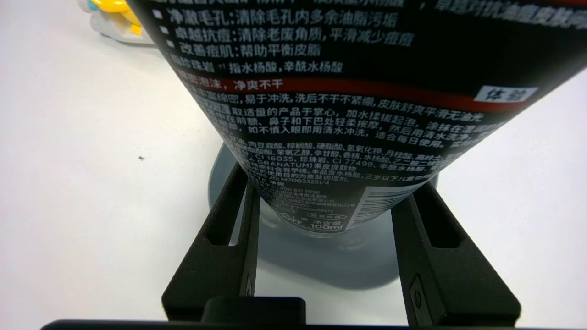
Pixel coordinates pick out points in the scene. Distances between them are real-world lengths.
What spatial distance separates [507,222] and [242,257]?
0.628 feet

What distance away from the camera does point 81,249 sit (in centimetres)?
19.2

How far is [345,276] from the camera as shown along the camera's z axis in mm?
182

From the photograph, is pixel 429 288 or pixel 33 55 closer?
pixel 429 288

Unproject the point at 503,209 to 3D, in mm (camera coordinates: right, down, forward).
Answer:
(139, 28, 198)

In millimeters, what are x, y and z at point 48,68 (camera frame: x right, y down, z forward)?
(-207, -82, 247)

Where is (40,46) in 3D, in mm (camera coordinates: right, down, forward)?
(-222, -105, 256)

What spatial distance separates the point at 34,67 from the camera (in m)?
0.247

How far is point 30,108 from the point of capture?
23.2cm

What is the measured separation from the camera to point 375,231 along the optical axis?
189 mm

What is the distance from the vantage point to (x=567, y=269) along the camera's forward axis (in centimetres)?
18.3

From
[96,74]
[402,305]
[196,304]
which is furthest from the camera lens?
[96,74]

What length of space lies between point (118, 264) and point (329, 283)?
13.4 centimetres

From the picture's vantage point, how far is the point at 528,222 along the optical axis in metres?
0.194

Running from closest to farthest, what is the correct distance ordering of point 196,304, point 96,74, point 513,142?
point 196,304
point 513,142
point 96,74

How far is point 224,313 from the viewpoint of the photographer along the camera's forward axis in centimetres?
6.2

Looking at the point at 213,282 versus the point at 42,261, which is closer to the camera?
the point at 213,282

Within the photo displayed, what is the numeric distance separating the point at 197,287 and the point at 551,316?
0.210 m

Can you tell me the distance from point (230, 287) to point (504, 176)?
0.211m

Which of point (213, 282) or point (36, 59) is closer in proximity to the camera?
point (213, 282)

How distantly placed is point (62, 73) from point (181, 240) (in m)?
0.182

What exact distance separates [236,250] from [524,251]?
7.68 inches

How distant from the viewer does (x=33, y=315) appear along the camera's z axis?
178 millimetres
